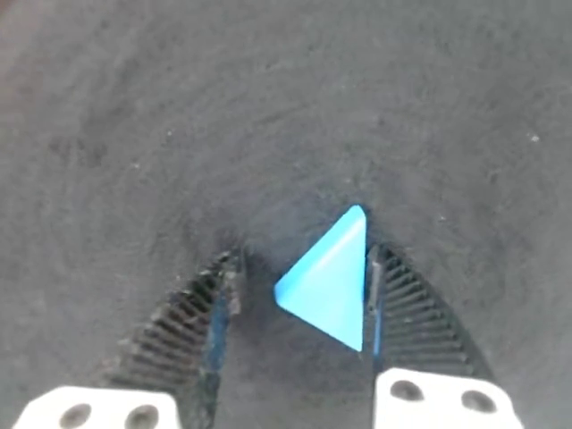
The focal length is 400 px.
- Of the point at [358, 282] and the point at [259, 135], which has the smaller depth? Answer in JSON.
- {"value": "point at [259, 135]"}
- In terms of depth, which comes first from the camera: the point at [71, 368] or the point at [518, 325]? Answer in JSON.
- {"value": "point at [71, 368]"}
- Can you tell how far the point at [285, 157] is from the camera? Answer in cm. Answer in JSON.
- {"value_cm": 10.2}
- Which object lies further away from the lens, the point at [119, 21] or the light blue triangle at [329, 282]? Answer in JSON.
- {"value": "light blue triangle at [329, 282]"}
